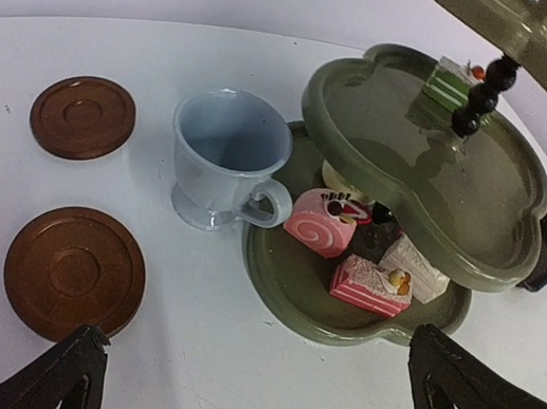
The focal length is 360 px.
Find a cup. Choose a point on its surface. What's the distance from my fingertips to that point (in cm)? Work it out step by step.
Where the fingertips would meet: at (258, 349), depth ≈ 9.3 cm
Cup: at (228, 155), depth ≈ 31.2 cm
Forward = object depth - fingertip depth = 31.2 - 9.3 = 21.9 cm
Right of the fingertips ≈ -2.7 cm
Down from the fingertips ≈ -6.0 cm
Total distance = √(forward² + right² + down²) = √(21.9² + (-2.7)² + (-6.0)²) = 22.9 cm
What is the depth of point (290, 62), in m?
0.518
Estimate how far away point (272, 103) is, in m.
0.442
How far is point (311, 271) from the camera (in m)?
0.303
